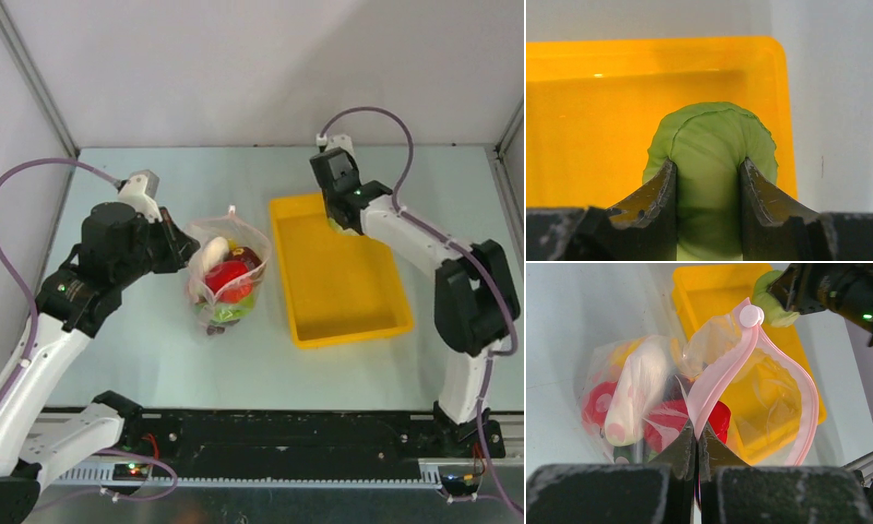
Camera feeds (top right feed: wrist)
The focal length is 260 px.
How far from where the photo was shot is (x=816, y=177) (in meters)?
0.30

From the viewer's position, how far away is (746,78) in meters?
0.28

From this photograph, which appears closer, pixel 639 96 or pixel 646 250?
pixel 646 250

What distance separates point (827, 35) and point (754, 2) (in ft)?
0.32

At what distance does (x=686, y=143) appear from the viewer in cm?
13.3

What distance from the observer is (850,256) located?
0.04 m

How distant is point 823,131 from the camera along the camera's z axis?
0.30 m

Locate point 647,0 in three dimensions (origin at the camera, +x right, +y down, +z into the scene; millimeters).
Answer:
(-52, -131, 269)

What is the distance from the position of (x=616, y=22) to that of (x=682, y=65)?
0.263ft

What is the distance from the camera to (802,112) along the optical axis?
29.9 cm

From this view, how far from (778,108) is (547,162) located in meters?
0.22

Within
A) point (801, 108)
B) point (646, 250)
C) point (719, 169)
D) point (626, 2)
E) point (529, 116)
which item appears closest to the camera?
point (646, 250)

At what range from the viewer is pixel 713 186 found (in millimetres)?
125

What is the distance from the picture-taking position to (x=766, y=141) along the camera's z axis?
5.84 inches

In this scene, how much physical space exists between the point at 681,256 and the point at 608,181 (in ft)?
0.51

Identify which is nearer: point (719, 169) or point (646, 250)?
point (646, 250)

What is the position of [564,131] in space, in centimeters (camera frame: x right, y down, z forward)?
(-12.6, 0.1, 25.2)

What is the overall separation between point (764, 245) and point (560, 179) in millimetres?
230

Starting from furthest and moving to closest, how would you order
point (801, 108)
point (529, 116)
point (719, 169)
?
point (801, 108)
point (529, 116)
point (719, 169)

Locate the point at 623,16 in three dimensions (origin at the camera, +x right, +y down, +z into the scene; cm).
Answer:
(-7.5, -11.2, 26.5)

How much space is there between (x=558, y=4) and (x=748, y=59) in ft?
0.61

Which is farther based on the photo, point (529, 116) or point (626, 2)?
point (626, 2)

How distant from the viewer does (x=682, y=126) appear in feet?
0.46
